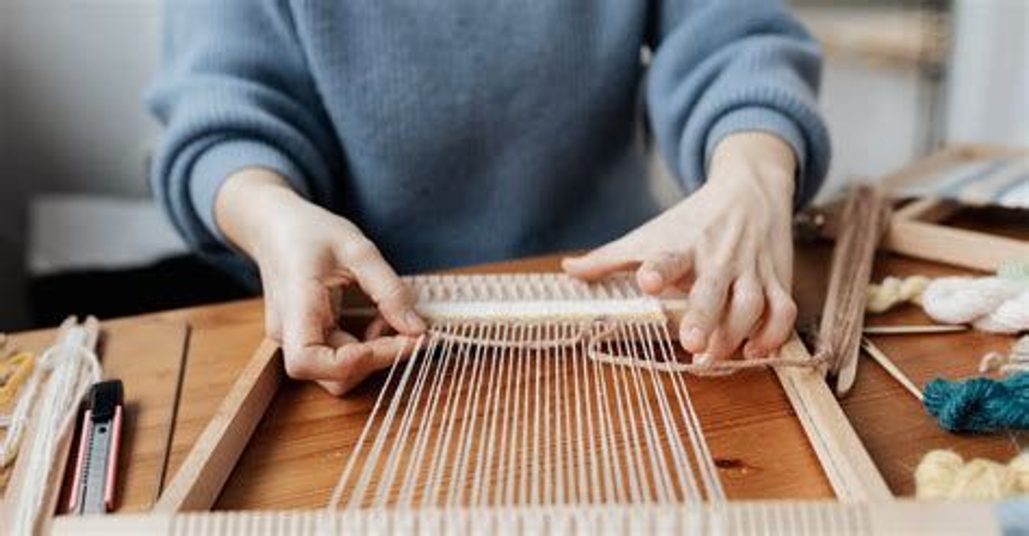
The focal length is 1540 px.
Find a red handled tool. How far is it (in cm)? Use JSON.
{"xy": [98, 452], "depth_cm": 88.9}
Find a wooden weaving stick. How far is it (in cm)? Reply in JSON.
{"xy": [852, 283], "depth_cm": 106.1}
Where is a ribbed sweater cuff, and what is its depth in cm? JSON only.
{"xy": [231, 166], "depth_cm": 112.4}
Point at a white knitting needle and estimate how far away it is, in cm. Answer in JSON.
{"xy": [915, 328], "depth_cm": 101.7}
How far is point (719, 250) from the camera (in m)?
1.00
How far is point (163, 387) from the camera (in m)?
0.98
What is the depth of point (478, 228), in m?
1.35
